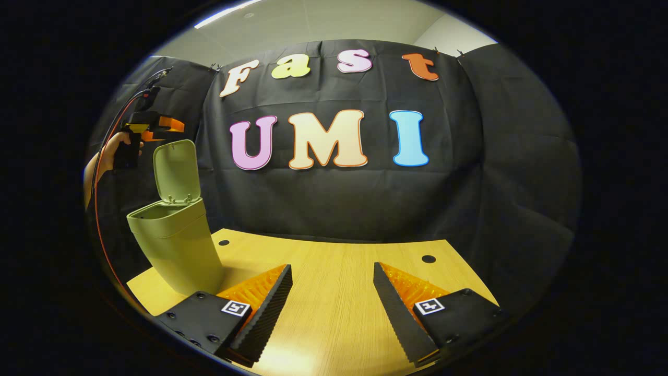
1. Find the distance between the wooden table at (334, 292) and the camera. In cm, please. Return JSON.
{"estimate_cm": 40.5}
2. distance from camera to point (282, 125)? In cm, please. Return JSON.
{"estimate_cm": 73.9}
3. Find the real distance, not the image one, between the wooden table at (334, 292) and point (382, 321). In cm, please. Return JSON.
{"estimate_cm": 16.4}
